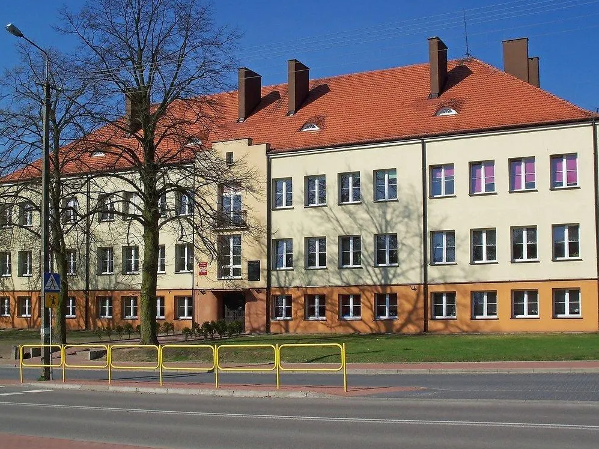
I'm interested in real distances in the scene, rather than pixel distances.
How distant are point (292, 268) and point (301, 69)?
1267 cm

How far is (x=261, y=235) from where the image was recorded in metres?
43.0

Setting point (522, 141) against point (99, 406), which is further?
point (522, 141)

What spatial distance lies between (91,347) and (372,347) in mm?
12592

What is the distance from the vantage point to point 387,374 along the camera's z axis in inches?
899

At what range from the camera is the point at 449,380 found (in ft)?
66.2

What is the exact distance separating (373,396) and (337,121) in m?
28.9

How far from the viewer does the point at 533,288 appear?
123ft

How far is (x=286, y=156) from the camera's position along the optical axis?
141 ft

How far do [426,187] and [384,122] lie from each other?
193 inches

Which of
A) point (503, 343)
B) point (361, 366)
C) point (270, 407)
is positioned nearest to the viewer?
point (270, 407)

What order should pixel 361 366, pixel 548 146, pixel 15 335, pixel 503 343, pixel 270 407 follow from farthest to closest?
pixel 15 335
pixel 548 146
pixel 503 343
pixel 361 366
pixel 270 407

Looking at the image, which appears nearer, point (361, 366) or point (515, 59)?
point (361, 366)

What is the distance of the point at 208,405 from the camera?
54.2 feet

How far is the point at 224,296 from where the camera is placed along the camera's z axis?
45335 millimetres

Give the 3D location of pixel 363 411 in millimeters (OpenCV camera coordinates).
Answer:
(1212, 3534, 14663)

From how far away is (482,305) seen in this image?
38620mm

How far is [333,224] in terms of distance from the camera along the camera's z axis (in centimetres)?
4185

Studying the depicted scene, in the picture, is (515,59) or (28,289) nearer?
(515,59)

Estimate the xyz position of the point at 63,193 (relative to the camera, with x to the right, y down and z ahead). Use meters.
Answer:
(-10.81, -1.42, 35.15)

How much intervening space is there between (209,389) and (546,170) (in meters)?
23.8

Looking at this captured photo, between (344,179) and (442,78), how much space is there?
26.3 ft

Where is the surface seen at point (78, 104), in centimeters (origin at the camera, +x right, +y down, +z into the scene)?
(-905, -491, 3132)
